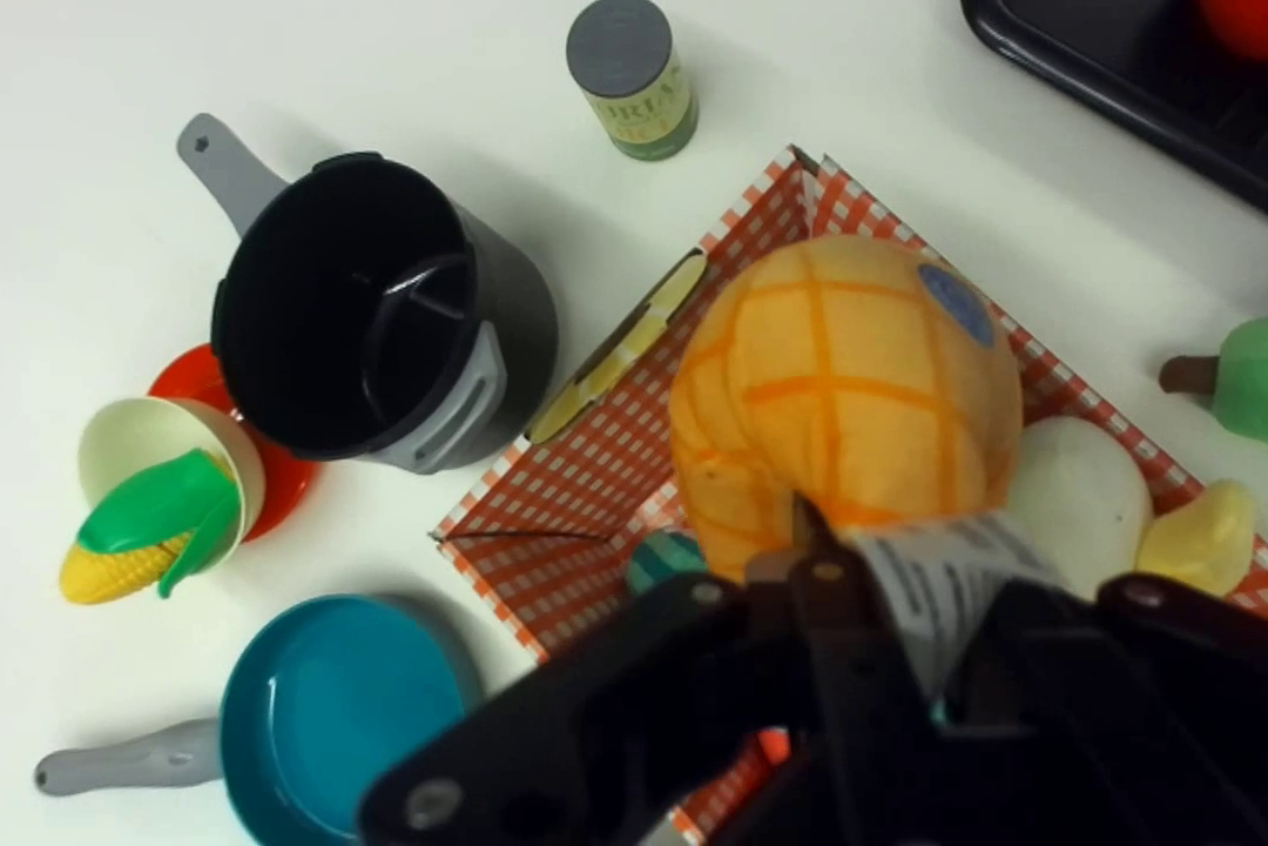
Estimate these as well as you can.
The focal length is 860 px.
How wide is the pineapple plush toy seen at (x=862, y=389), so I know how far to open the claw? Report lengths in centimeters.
6.4 cm
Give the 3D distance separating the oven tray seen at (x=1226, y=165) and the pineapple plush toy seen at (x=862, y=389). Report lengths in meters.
0.269 m
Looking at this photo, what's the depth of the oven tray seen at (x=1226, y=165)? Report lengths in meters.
0.323 m
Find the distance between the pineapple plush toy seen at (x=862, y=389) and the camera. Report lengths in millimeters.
137 mm
